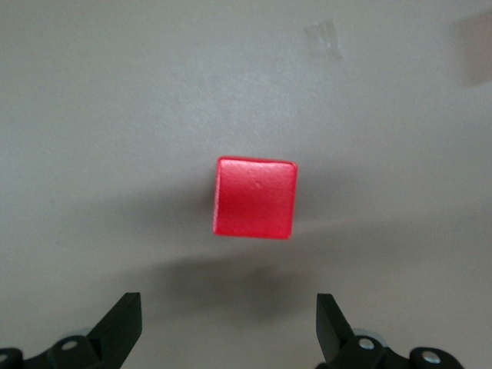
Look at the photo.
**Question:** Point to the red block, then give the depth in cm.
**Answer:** x=254, y=198, 18.2 cm

